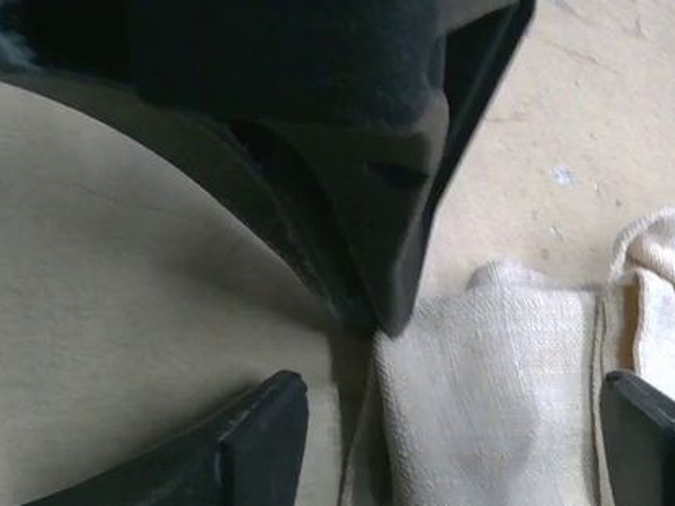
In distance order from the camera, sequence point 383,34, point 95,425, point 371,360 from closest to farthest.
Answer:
point 383,34, point 95,425, point 371,360

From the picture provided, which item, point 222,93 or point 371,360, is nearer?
point 222,93

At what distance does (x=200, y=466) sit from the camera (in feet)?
0.308

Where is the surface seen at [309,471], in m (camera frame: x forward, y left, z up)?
(0.150, 0.006, -0.046)

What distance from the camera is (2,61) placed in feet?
0.207

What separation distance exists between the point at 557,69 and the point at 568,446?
13.9 cm

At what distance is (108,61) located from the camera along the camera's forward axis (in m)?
0.068

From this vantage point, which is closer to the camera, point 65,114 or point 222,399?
point 222,399

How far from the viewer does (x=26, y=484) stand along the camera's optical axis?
0.134 meters

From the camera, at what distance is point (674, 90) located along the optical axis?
260mm

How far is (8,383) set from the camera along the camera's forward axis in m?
0.142

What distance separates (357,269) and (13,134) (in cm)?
8.5

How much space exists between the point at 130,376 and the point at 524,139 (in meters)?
0.136

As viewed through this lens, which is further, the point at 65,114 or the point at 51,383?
the point at 65,114

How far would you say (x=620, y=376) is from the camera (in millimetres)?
127

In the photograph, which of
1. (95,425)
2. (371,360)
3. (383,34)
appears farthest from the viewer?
(371,360)

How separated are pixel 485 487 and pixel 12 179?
0.119 meters

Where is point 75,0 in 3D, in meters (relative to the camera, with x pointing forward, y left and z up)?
(0.066, 0.022, 0.021)

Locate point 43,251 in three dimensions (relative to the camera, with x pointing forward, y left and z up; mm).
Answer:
(156, 59, 0)

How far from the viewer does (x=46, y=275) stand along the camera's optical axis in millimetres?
153

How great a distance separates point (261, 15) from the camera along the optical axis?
5.3 centimetres

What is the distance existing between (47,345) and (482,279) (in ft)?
0.327

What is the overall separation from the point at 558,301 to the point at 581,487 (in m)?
0.046
